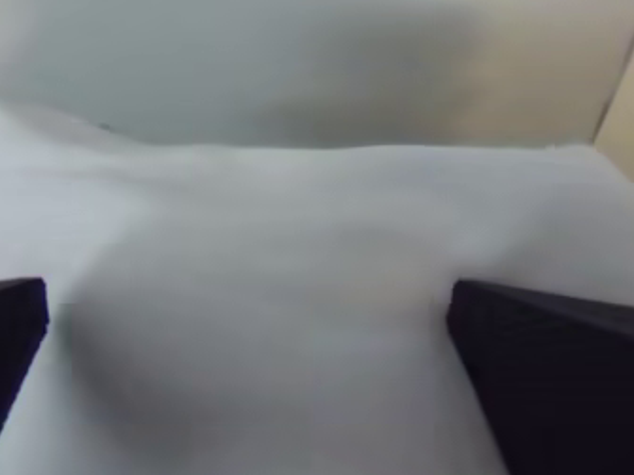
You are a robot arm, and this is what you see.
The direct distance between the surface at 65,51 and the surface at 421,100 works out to 28.3 centimeters.
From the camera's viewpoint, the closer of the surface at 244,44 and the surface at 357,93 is the surface at 244,44.
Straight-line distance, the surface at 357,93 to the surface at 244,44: 11.1 centimeters.
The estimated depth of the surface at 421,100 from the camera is 50.8 centimeters.
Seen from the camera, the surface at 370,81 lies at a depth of 46.6 centimeters.
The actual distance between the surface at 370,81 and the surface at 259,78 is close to 9.1 centimeters.
